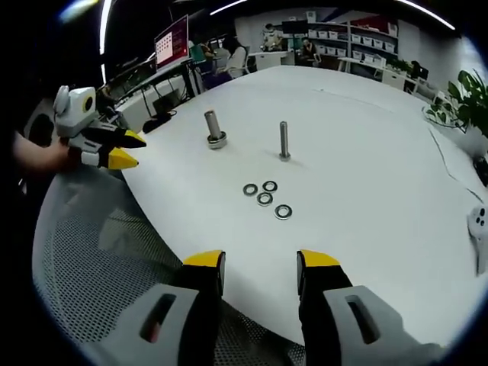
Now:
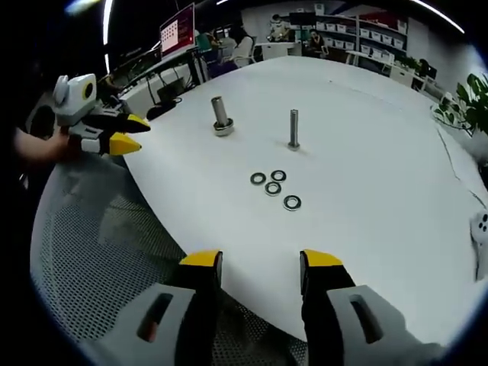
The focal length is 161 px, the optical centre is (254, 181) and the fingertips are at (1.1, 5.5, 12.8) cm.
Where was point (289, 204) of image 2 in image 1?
[280, 213]
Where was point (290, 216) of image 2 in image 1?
[282, 224]
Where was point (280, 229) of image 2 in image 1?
[273, 236]
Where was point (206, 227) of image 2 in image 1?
[202, 237]
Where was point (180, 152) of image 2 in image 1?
[175, 166]
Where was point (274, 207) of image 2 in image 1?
[266, 217]
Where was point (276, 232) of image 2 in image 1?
[269, 240]
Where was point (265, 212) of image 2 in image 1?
[258, 221]
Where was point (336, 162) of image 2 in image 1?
[326, 170]
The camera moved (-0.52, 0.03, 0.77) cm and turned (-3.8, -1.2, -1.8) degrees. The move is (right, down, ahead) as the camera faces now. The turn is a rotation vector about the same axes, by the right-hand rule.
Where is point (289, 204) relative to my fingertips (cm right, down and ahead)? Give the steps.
Same point in image 1: (280, 213)
Lens distortion: small
Without the rotation = (280, 213) rotated by (3.8, 1.2, 1.8) degrees = (282, 203)
Shift in x = 282 - 289 = -7 px, too small to triangulate
Depth by eye ~ 17.1 cm
Right of the camera = (x - centre x) * depth / focal length = (289 - 254) * 17.1 / 161 = 3.7 cm
Down from the camera = (y - centre y) * depth / focal length = (204 - 181) * 17.1 / 161 = 2.4 cm
From the fingertips = (right, down, depth) - fingertips = (3.7, 2.4, 17.1) - (1.1, 5.5, 12.8) = (2.6, -3.1, 4.3) cm
Between the fingers? no
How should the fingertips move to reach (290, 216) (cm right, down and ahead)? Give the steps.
Same point in image 1: (282, 224)
Lens distortion: small
Without the rotation = (282, 224) rotated by (3.8, 1.2, 1.8) degrees = (284, 214)
Shift in x = 284 - 290 = -6 px, too small to triangulate
Depth by eye ~ 16.2 cm
Right of the camera = (x - centre x) * depth / focal length = (290 - 254) * 16.2 / 161 = 3.6 cm
Down from the camera = (y - centre y) * depth / focal length = (216 - 181) * 16.2 / 161 = 3.5 cm
From the fingertips = (right, down, depth) - fingertips = (3.6, 3.5, 16.2) - (1.1, 5.5, 12.8) = (2.5, -2.0, 3.4) cm
Between the fingers? no
